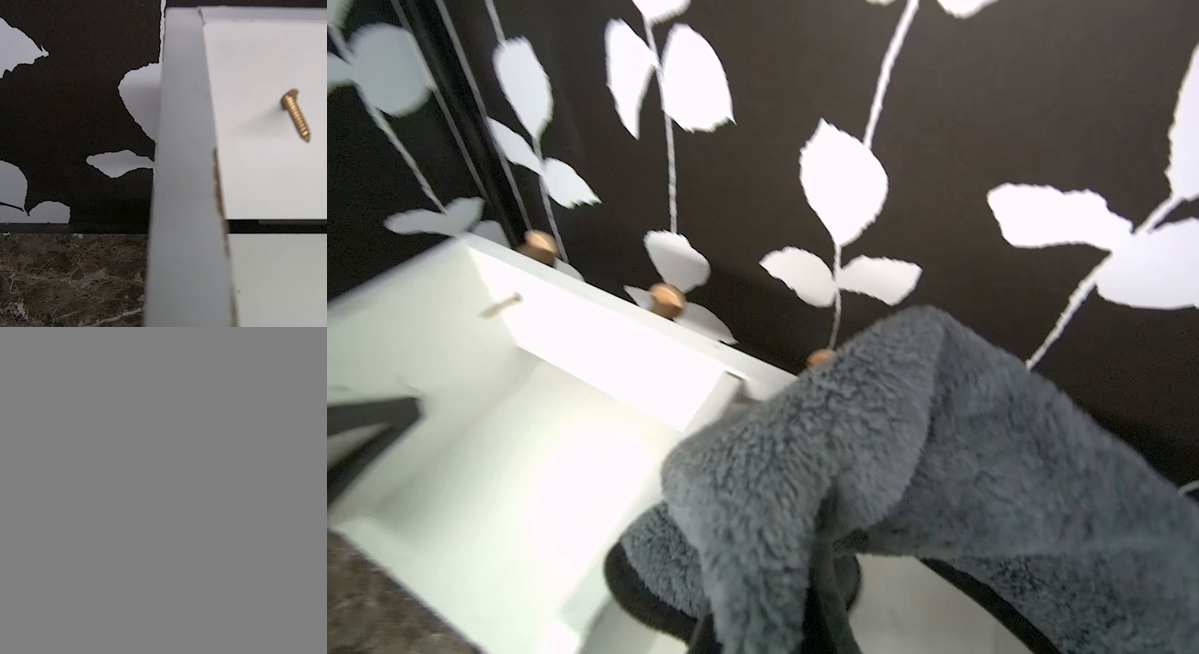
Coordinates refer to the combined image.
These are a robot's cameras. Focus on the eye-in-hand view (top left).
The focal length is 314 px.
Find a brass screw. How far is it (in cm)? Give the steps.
Location: (297, 115)
Opposite edges: (287, 91), (302, 139)
Apparent span = sqrt((302 - 287)^2 + (139 - 91)^2) = 50 px
True span ≈ 1.6 cm
Depth = focal length * true span / apparent span = 314 * 1.6 / 50 = 10.0 cm
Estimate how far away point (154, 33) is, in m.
0.315
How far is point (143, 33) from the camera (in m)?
0.315
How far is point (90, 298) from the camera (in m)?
0.422
